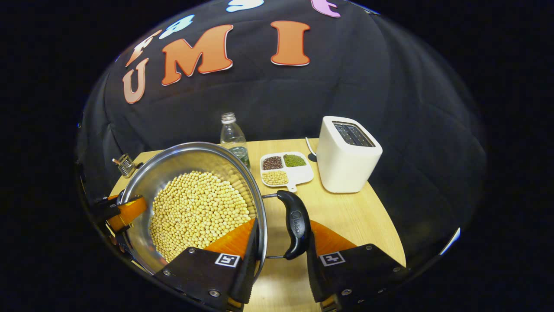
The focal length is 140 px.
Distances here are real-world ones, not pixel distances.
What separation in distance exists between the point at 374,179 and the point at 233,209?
0.838m

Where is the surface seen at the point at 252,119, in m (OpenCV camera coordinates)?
(-0.112, -0.202, 0.599)

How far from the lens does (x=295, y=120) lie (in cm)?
61.8

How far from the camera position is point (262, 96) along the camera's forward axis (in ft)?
1.740

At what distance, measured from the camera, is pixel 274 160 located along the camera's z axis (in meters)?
0.454

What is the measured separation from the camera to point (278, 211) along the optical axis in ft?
0.968

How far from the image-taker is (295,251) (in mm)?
93

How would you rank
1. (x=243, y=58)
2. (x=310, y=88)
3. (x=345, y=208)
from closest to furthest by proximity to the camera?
(x=345, y=208) → (x=243, y=58) → (x=310, y=88)

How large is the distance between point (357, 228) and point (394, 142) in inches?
24.04

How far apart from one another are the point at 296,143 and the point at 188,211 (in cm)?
49.7

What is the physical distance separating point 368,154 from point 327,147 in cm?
11.3

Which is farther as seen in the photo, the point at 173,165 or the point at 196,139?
the point at 196,139

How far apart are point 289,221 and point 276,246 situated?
16.7cm

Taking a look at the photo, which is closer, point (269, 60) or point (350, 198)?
point (350, 198)

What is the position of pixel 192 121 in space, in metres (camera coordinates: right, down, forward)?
(-0.406, -0.203, 0.557)

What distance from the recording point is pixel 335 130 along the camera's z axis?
1.054 feet

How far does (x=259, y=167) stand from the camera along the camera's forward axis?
44.5 centimetres

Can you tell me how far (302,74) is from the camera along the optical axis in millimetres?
467

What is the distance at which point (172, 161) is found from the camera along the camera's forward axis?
0.206 meters

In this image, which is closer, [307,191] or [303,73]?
[307,191]

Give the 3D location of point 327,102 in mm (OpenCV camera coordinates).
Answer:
(231, -297, 557)

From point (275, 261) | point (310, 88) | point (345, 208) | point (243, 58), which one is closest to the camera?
point (275, 261)
